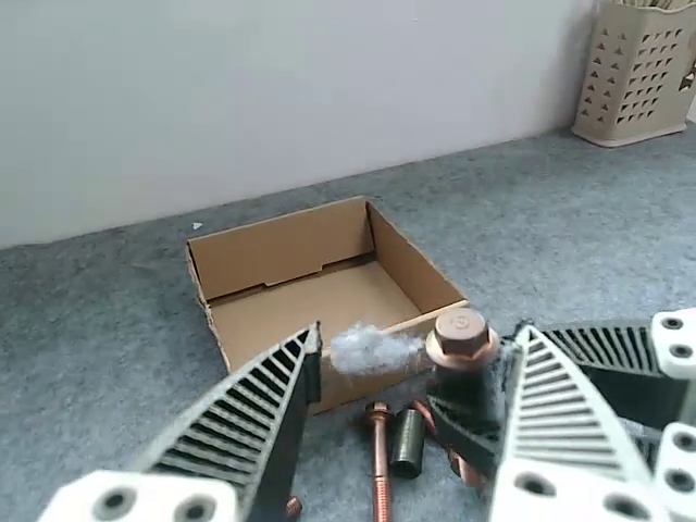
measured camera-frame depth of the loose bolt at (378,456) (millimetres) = 277
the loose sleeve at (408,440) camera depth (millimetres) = 277
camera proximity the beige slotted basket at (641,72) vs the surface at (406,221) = surface at (406,221)
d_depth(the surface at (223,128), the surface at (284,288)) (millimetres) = 74
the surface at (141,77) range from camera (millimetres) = 426
